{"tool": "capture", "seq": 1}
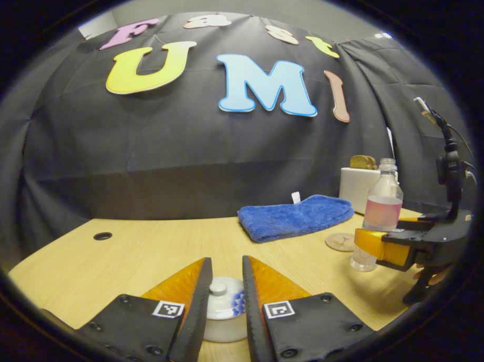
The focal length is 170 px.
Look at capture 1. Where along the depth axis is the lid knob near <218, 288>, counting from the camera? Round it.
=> 4in.
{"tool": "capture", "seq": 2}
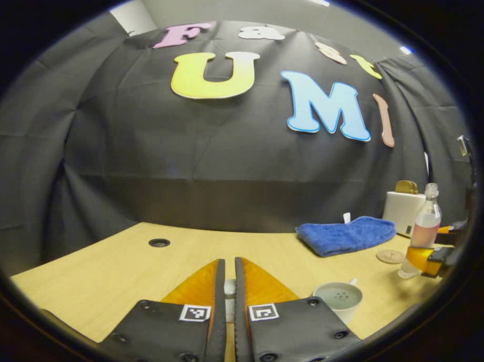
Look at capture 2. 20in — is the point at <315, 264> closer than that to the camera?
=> Yes.
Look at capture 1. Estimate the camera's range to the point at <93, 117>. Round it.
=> 15in.
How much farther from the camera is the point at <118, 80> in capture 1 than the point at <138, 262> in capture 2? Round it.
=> 5in.
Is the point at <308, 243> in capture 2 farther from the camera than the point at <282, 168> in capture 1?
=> No.
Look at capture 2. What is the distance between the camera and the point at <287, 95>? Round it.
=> 21in.
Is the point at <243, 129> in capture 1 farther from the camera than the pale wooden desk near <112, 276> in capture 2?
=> Yes.
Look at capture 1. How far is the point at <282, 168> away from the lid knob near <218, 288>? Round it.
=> 21in.
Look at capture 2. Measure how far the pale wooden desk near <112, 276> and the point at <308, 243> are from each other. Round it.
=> 19in.
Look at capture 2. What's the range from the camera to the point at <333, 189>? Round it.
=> 22in.
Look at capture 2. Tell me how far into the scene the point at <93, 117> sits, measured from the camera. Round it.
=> 18in.
